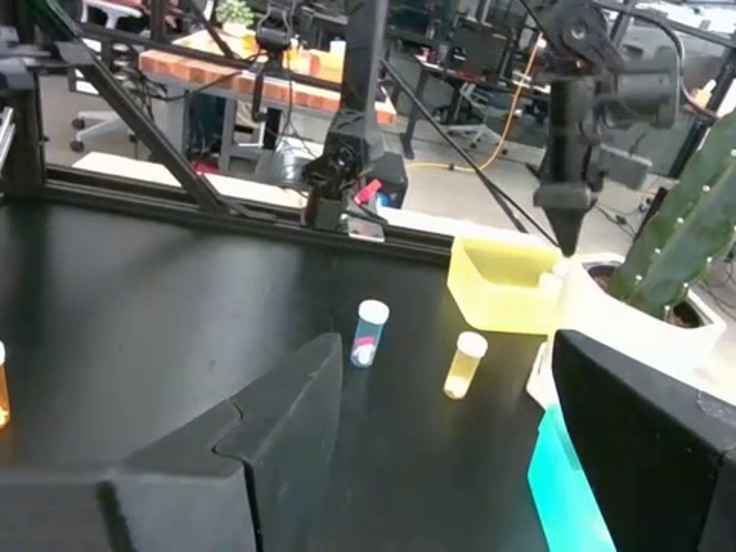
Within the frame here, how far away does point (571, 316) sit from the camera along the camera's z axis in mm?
442

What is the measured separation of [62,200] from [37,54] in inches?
6.87

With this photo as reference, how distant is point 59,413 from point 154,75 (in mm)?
1407

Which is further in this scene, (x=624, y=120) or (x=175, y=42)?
(x=175, y=42)

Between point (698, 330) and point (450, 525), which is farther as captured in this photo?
point (698, 330)

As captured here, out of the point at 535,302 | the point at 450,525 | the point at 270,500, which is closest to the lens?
the point at 270,500

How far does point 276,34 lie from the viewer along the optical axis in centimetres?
153.8

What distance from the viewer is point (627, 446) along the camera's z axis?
0.075 m

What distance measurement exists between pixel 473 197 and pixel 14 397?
10.757 feet

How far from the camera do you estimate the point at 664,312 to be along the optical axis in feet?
1.341

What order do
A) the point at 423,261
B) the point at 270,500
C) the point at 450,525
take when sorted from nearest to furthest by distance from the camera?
the point at 270,500, the point at 450,525, the point at 423,261

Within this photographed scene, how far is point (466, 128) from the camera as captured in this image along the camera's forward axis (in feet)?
14.978

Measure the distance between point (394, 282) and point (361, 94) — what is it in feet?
0.758

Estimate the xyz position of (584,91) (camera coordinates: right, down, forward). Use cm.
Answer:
(22.0, -18.7, 48.6)

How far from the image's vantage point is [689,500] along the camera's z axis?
0.061 meters

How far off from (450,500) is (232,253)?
37.4cm

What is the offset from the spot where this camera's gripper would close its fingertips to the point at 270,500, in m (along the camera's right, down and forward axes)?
(-0.032, 0.011, -0.042)

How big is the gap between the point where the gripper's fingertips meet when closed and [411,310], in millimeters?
466

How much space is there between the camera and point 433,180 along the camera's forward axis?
354.1cm

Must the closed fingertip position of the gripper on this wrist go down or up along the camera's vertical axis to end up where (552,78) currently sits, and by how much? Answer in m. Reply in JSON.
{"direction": "up", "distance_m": 0.224}

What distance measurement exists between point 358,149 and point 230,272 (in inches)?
8.34

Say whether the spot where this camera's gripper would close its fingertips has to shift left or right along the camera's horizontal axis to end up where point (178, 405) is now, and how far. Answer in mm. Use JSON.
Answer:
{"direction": "left", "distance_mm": 163}

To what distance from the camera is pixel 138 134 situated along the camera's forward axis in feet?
1.937

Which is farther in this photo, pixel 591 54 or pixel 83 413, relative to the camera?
pixel 591 54

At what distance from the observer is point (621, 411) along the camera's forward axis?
7.6cm

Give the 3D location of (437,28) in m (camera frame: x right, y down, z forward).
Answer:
(0.532, -1.875, 3.725)

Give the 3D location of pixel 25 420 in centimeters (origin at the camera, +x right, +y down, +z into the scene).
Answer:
(-23.2, 9.9, 35.9)
